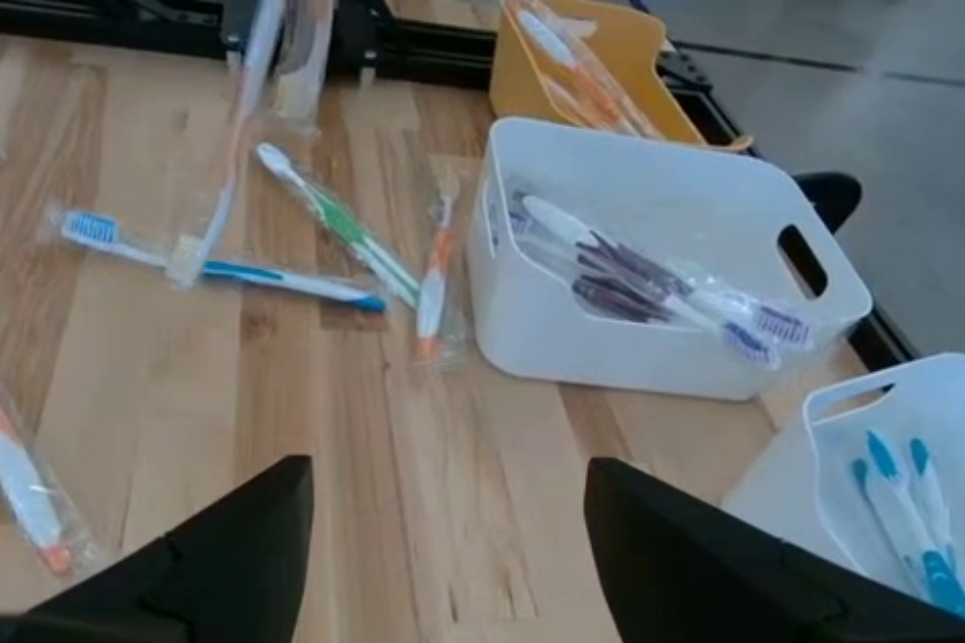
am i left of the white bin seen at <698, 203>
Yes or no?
yes
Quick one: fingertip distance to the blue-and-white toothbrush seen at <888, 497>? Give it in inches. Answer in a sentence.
The separation between the fingertips and the blue-and-white toothbrush seen at <888, 497> measures 12.8 inches.
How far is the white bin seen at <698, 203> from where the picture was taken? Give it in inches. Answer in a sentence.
The distance from the camera to the white bin seen at <698, 203> is 16.8 inches.
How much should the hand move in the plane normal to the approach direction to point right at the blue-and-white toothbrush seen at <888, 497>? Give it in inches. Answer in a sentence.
The sideways and vertical offset from the gripper's axis to the blue-and-white toothbrush seen at <888, 497> is 9.4 inches right and 4.6 inches down.
